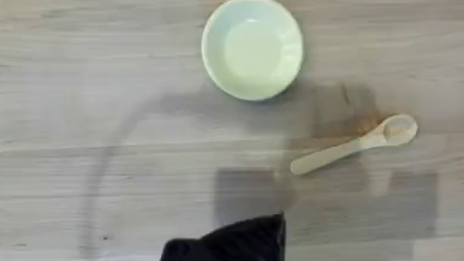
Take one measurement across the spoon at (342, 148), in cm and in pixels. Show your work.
Physical size ≈ 11.2 cm
Endpoints: (289, 166), (416, 124)
Apparent size = √((416 − 289)² + (166 − 124)²) = 134 px
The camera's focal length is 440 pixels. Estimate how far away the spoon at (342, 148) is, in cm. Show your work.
Distance = focal length × physical size / apparent size = 440 × 11.2 / 134 = 36.8 cm
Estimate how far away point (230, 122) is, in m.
0.362
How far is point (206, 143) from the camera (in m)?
0.363
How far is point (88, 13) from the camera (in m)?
0.345
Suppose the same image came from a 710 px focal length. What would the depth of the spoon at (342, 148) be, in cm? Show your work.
Distance = focal length × physical size / apparent size = 710 × 11.2 / 134 = 59.3 cm
